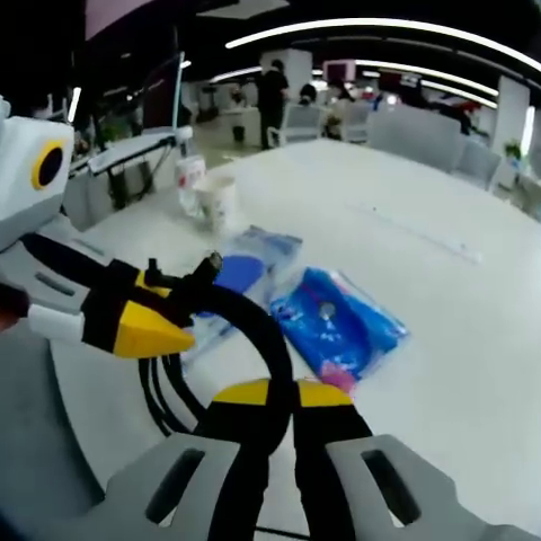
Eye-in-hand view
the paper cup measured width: 2.4 in
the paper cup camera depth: 13.4 in
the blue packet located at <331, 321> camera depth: 9.3 in
